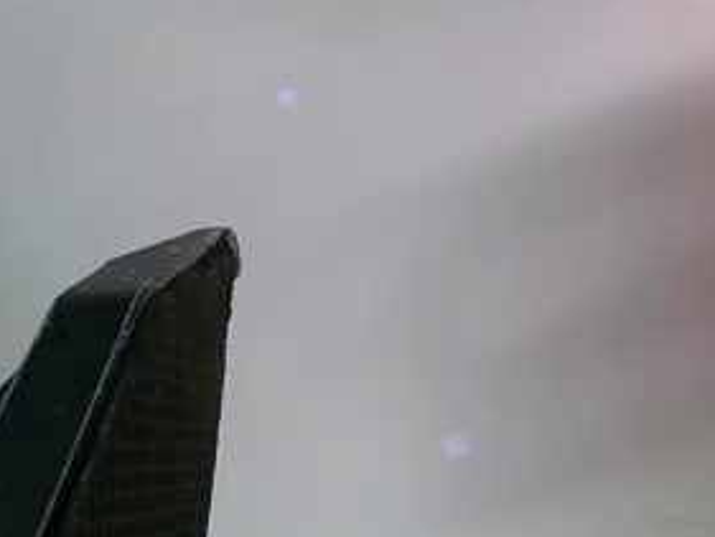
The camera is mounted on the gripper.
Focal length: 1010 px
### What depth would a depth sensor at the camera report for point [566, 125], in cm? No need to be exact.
Around 24 cm.

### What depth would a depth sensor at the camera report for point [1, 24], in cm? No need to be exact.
Around 27 cm.

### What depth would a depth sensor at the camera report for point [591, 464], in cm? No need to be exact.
Around 20 cm.

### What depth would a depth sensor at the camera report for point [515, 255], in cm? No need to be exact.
Around 22 cm.

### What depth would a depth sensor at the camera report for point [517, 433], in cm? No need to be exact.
Around 21 cm.

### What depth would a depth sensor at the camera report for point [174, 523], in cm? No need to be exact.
Around 8 cm.

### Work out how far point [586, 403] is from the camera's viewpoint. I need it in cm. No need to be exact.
That's 20 cm.

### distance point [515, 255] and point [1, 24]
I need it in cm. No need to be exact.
15 cm or so.

